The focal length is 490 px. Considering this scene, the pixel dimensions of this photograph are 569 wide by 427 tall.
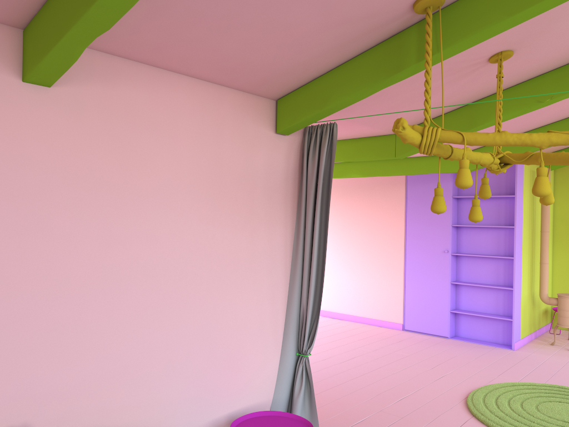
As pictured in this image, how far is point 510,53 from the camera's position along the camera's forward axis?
13.1 ft

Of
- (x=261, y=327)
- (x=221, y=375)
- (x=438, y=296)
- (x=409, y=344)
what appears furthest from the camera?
(x=438, y=296)

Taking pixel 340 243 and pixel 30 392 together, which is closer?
pixel 30 392

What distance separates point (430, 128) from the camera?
2999 millimetres

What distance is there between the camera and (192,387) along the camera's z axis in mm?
3544

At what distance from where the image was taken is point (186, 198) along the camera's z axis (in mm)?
3481

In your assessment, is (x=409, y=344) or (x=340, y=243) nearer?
(x=409, y=344)

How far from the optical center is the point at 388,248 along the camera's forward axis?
29.1 feet

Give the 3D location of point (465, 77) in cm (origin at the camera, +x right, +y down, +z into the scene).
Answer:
(161, -126, 438)

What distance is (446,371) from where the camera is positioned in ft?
20.8

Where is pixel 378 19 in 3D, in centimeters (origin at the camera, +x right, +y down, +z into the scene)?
(60, -129, 318)

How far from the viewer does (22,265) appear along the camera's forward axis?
8.74 ft

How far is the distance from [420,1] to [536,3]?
644 millimetres

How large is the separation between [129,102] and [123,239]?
0.87 m

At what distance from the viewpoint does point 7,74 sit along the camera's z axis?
2.59m

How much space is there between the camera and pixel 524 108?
15.6 feet

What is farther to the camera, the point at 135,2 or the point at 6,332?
the point at 6,332

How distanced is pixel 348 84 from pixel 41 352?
8.81ft

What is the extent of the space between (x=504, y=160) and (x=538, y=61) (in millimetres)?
1052

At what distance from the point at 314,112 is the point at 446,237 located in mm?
5050

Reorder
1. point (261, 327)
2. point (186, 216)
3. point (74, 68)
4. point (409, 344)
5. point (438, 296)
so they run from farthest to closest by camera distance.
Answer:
point (438, 296), point (409, 344), point (261, 327), point (186, 216), point (74, 68)

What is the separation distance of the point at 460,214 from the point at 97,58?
6.73m

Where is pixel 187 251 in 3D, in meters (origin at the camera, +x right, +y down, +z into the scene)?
(-0.69, 0.23, 3.49)
